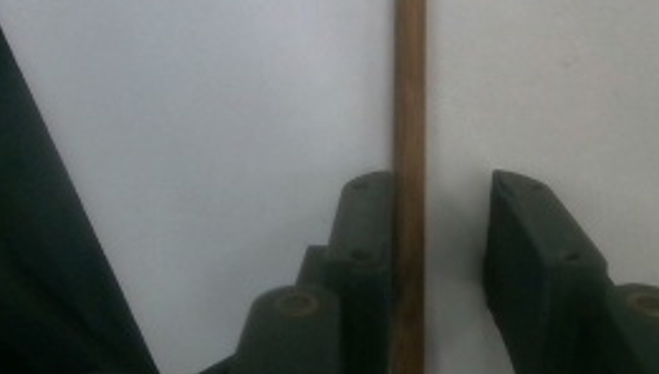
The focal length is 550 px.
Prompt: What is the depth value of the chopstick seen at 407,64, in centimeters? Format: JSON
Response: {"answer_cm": 10.8}

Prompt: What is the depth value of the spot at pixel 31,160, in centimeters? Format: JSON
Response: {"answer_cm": 18.5}

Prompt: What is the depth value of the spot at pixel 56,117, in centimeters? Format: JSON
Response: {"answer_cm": 12.3}

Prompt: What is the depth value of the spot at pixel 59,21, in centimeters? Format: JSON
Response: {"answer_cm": 12.2}

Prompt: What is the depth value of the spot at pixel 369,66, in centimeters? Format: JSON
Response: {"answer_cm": 11.2}

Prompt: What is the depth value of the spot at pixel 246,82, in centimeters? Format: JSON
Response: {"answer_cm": 11.6}

